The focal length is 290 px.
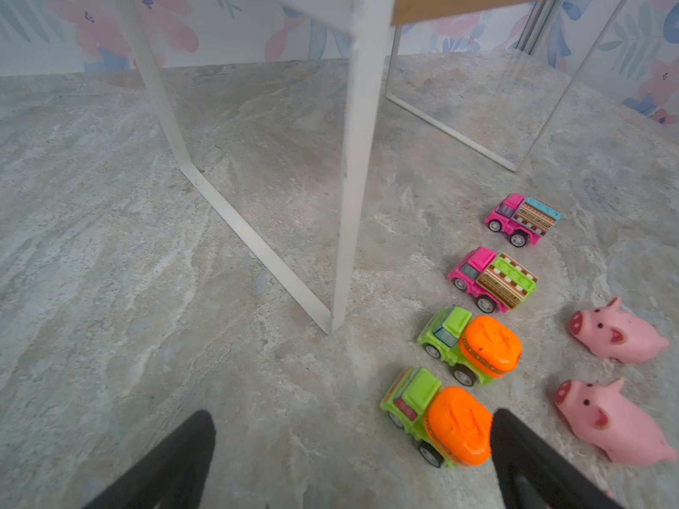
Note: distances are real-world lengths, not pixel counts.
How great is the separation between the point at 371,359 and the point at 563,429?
4.73 inches

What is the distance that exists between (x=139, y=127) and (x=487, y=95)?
1.574 ft

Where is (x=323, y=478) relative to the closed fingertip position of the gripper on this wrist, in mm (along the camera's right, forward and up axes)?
(-11, 46, -51)

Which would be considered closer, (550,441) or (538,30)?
(550,441)

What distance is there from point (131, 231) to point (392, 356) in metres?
0.21

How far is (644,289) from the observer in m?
0.23

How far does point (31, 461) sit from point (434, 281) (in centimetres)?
24.1

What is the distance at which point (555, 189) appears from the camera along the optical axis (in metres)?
0.31

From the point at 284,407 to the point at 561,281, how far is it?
236 mm

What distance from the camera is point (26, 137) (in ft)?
0.92

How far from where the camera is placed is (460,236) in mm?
251

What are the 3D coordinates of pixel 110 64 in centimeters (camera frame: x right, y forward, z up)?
(-29.6, 38.9, 23.1)

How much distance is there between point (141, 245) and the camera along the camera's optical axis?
0.21 metres

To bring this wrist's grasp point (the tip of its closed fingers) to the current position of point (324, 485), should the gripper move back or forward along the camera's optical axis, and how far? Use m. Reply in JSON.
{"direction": "forward", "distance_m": 0.045}

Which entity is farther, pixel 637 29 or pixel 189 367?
pixel 637 29

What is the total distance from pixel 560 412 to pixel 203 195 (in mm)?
299

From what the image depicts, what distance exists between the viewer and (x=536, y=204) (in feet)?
0.77

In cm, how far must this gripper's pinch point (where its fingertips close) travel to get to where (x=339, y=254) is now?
6.1

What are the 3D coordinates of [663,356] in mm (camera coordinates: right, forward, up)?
(236, 196, -70)

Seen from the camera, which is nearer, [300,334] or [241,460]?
[241,460]

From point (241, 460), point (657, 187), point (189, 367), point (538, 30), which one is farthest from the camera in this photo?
point (538, 30)

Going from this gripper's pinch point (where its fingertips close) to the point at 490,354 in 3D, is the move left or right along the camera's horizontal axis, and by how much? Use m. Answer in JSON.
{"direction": "right", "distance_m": 0.078}

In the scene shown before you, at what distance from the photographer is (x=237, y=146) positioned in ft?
0.99

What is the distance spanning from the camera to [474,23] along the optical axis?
582 mm

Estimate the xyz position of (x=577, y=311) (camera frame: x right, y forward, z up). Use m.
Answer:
(0.186, 0.214, -0.041)

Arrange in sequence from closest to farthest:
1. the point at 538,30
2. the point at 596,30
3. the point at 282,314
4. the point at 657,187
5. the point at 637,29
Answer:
the point at 282,314, the point at 657,187, the point at 637,29, the point at 596,30, the point at 538,30

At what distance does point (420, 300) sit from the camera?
0.21 metres
